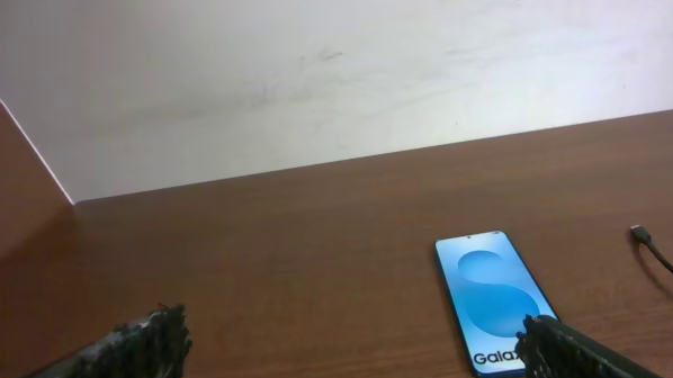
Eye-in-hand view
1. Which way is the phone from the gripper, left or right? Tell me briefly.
Right.
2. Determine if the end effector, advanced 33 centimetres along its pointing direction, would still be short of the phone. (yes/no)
No
